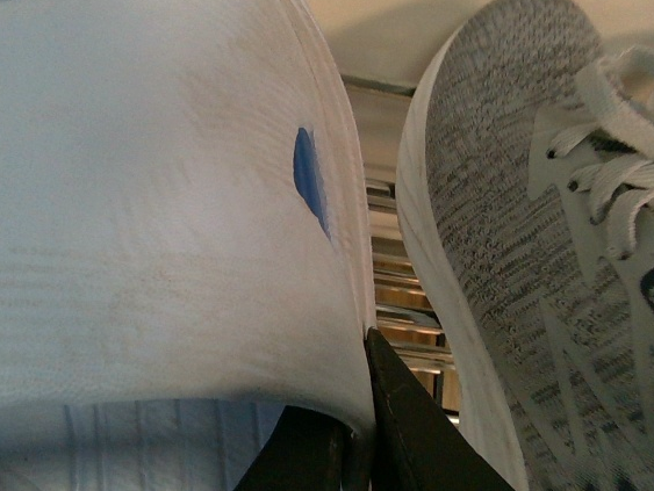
Find the depth of point (x=188, y=440). [mm] Reply in plain English.
=> I'd estimate 96 millimeters.
Along the viewing direction, how far away is point (x=512, y=437) (mm)? Reply in plain English.
=> 156 millimeters, roughly.
From the camera, how far is point (x=173, y=231) (mm)? Reply in plain English.
=> About 63 millimeters.
is point (x=568, y=51) behind point (x=163, y=109) depth-wise
=> yes
Is the separation between point (x=67, y=171) and the camera under 50 millimeters?
=> no
Tell me the distance from the viewpoint to point (x=13, y=223). [mm] Reply in plain English.
=> Somewhere near 60 millimeters.
